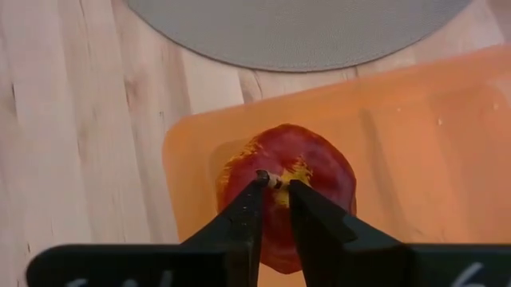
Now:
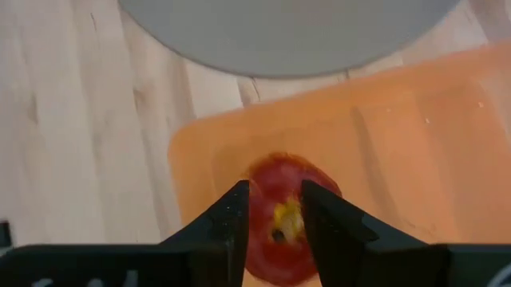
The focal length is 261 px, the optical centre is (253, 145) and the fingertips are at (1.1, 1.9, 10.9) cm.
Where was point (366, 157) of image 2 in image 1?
[375, 159]
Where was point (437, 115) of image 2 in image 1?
[451, 116]
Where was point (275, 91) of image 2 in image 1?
[278, 86]
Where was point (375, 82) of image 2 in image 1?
[386, 80]
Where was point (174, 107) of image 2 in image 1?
[169, 100]
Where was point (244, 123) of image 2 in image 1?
[245, 119]
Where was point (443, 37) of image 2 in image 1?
[458, 34]
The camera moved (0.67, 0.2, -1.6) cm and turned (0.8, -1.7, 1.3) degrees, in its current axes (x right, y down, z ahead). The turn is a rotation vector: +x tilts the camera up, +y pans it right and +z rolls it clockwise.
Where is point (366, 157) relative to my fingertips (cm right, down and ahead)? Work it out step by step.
Match in image 1: (375, 159)
Lens distortion: small
Corrected for the turn = (375, 159) rotated by (-0.8, 1.7, -1.3) degrees = (385, 160)
Parallax in x = 385 - 366 = 19 px
Pixels from centre = 385 - 253 = 132 px
Depth = (focal length * move right - pixels from centre * move ahead) / parallax = (261 * 0.67 - 132 * (-1.6)) / 19 = (174.87 - (-211.2)) / 19 = 386.07 / 19 = 20.3 cm
Right of the camera = (x - centre x) * depth / focal length = (366 - 253) * 20.3 / 261 = 8.8 cm
Down from the camera = (y - centre y) * depth / focal length = (157 - 145) * 20.3 / 261 = 0.9 cm
Offset = (right, down, depth) - fingertips = (8.8, 0.9, 20.3) - (1.1, 1.9, 10.9) = (7.7, -1.0, 9.4) cm
Between the fingers? no
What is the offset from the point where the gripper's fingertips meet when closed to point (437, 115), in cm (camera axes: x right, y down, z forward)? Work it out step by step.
Match in image 1: (451, 116)
Lens distortion: small
Corrected for the turn = (451, 116) rotated by (-0.8, 1.7, -1.3) degrees = (462, 114)
Parallax in x = 462 - 437 = 25 px
Pixels from centre = 462 - 253 = 209 px
Depth = (focal length * move right - pixels from centre * move ahead) / parallax = (261 * 0.67 - 209 * (-1.6)) / 25 = (174.87 - (-334.4)) / 25 = 509.27 / 25 = 20.4 cm
Right of the camera ≈ 14.6 cm
Down from the camera ≈ -2.4 cm
Offset = (right, down, depth) - fingertips = (14.6, -2.4, 20.4) - (1.1, 1.9, 10.9) = (13.5, -4.3, 9.5) cm
Between the fingers? no
